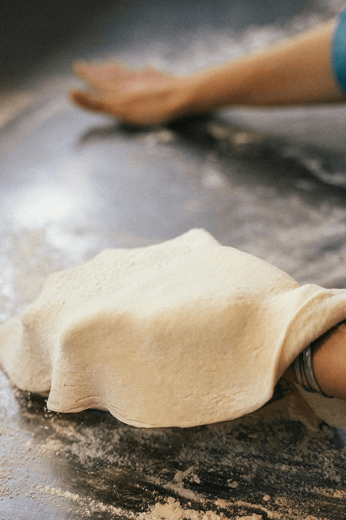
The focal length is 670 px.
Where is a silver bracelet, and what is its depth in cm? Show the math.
Pixel: (307, 372)
Edge pixels: (300, 352), (313, 393)
Size in the image = √((313 - 300)² + (393 - 352)²) = 43 px
Real size ≈ 4.3 cm
Distance = focal length × real size / size in the image = 670 × 4.3 / 43 = 67.0 cm
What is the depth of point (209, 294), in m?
0.68
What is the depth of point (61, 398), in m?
0.70
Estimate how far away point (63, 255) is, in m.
0.88
